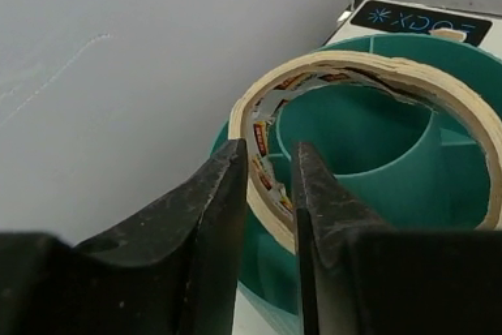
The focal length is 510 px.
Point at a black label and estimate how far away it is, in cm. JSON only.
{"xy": [378, 14], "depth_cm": 42.9}
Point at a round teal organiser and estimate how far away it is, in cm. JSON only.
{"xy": [407, 158], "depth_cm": 17.7}
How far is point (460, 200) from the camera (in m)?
0.200
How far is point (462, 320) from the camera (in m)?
0.031
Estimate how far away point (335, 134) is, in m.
0.221
